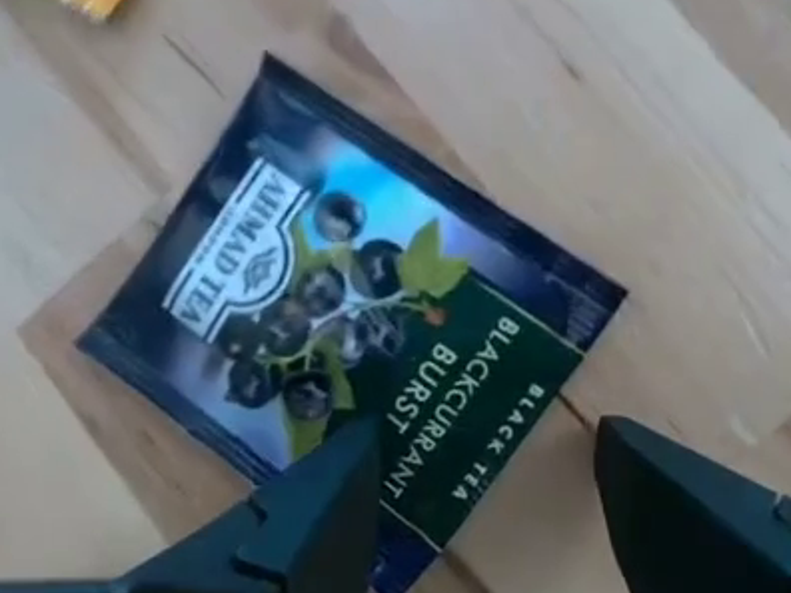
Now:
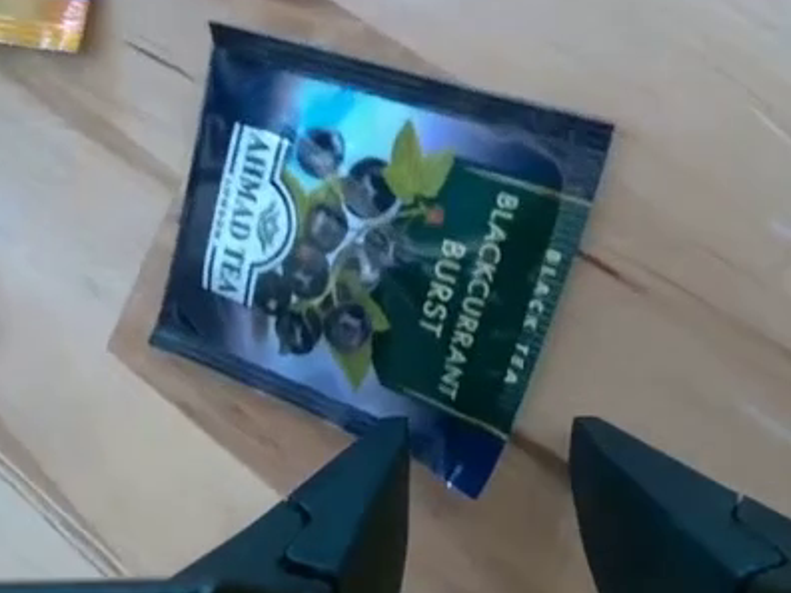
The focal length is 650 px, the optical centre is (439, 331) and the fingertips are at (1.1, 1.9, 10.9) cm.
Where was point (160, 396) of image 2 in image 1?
[65, 402]
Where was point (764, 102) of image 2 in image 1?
[752, 313]
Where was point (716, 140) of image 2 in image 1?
[706, 333]
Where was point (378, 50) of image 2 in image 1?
[425, 142]
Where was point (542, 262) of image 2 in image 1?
[524, 393]
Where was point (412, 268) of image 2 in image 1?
[398, 359]
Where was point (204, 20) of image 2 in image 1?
[259, 48]
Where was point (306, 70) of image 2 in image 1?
[348, 134]
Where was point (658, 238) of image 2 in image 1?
[633, 403]
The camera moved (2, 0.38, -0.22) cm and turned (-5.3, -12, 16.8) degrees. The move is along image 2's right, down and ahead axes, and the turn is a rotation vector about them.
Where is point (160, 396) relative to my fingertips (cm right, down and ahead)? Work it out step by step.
In image 1: (65, 402)
Lens distortion: small
With the camera's turn undone = (65, 402) rotated by (5.3, 12, -16.8) degrees = (254, 415)
Disparity in x = 254 - 160 = 94 px
Pixels from centre = 254 - 439 = -185 px
Depth = (focal length · move right - pixels from centre · move ahead) / disparity = (650 · 2 - (-185) · (-0.22)) / 94 = (1300 - 40.7) / 94 = 1259.3 / 94 = 13.4 cm
Right of the camera = (x - centre x) · depth / focal length = (160 - 439) · 13.4 / 650 = -5.8 cm
Down from the camera = (y - centre y) · depth / focal length = (396 - 331) · 13.4 / 650 = 1.3 cm
Offset = (right, down, depth) - fingertips = (-5.8, 1.3, 13.4) - (1.1, 1.9, 10.9) = (-6.9, -0.6, 2.5) cm
Would the fingertips close on that exact spot? no
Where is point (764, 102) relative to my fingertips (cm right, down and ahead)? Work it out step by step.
In image 1: (752, 313)
Lens distortion: small
With the camera's turn undone = (752, 313) rotated by (5.3, 12, -16.8) degrees = (914, 121)
Disparity in x = 914 - 764 = 150 px
Pixels from centre = 914 - 439 = 475 px
Depth = (focal length · move right - pixels from centre · move ahead) / disparity = (650 · 2 - 475 · (-0.22)) / 150 = (1300 - (-104.5)) / 150 = 1404.5 / 150 = 9.4 cm
Right of the camera = (x - centre x) · depth / focal length = (764 - 439) · 9.4 / 650 = 4.7 cm
Down from the camera = (y - centre y) · depth / focal length = (102 - 331) · 9.4 / 650 = -3.3 cm
Offset = (right, down, depth) - fingertips = (4.7, -3.3, 9.4) - (1.1, 1.9, 10.9) = (3.6, -5.2, -1.5) cm
Would the fingertips close on that exact spot? no
